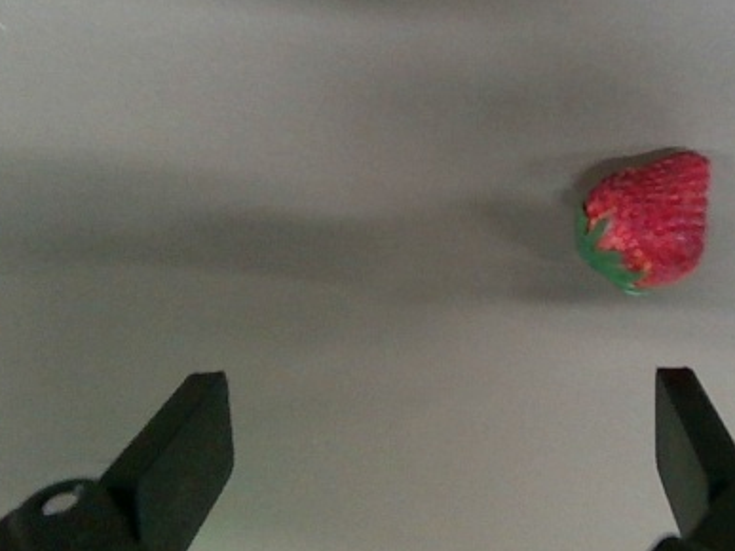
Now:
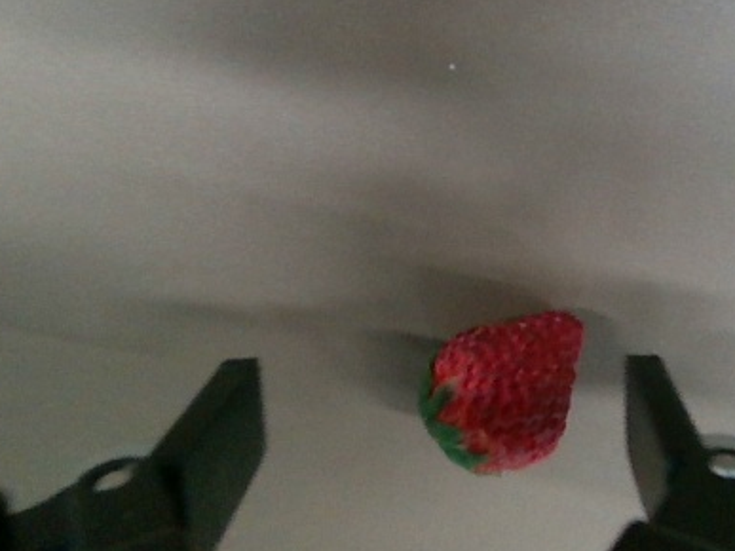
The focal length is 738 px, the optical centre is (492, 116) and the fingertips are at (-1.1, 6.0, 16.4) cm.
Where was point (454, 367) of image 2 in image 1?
[606, 204]
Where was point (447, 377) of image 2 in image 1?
[600, 213]
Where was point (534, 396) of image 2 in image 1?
[677, 220]
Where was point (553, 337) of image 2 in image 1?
[685, 172]
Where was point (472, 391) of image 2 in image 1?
[626, 220]
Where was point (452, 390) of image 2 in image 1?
[608, 222]
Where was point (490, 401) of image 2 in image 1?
[643, 227]
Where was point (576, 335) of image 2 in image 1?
[704, 169]
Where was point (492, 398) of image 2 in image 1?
[644, 224]
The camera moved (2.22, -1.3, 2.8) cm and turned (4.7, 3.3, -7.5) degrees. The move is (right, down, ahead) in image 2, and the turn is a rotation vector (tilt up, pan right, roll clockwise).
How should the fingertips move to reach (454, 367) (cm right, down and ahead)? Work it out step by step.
In image 1: (606, 204)
Lens distortion: small
With the camera's turn undone = (606, 204) rotated by (-4.7, -3.3, 7.5) degrees = (548, 277)
Parallax in x = 548 − 454 = 94 px
Pixels from centre = 548 − 492 = 56 px
Depth = (focal length × move right − pixels from centre × move ahead) ÷ parallax = (738 × 2.22 − 56 × 2.8) ÷ 94 = (1638.36 − 156.8) ÷ 94 = 1481.56 ÷ 94 = 15.8 cm
Right of the camera = (x − centre x) × depth ÷ focal length = (454 − 492) × 15.8 ÷ 738 = -0.8 cm
Down from the camera = (y − centre y) × depth ÷ focal length = (367 − 116) × 15.8 ÷ 738 = 5.4 cm
Offset = (right, down, depth) − fingertips = (-0.8, 5.4, 15.8) − (-1.1, 6.0, 16.4) = (0.3, -0.6, -0.6) cm
Would the fingertips close on that exact spot? yes
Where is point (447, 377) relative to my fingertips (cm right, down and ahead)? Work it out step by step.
In image 1: (600, 213)
Lens distortion: small
With the camera's turn undone = (600, 213) rotated by (-4.7, -3.3, 7.5) degrees = (541, 285)
Parallax in x = 541 − 447 = 94 px
Pixels from centre = 541 − 492 = 49 px
Depth = (focal length × move right − pixels from centre × move ahead) ÷ parallax = (738 × 2.22 − 49 × 2.8) ÷ 94 = (1638.36 − 137.2) ÷ 94 = 1501.16 ÷ 94 = 16.0 cm
Right of the camera = (x − centre x) × depth ÷ focal length = (447 − 492) × 16.0 ÷ 738 = -1.0 cm
Down from the camera = (y − centre y) × depth ÷ focal length = (377 − 116) × 16.0 ÷ 738 = 5.7 cm
Offset = (right, down, depth) − fingertips = (-1.0, 5.7, 16.0) − (-1.1, 6.0, 16.4) = (0.1, -0.3, -0.4) cm
Would the fingertips close on that exact spot? yes
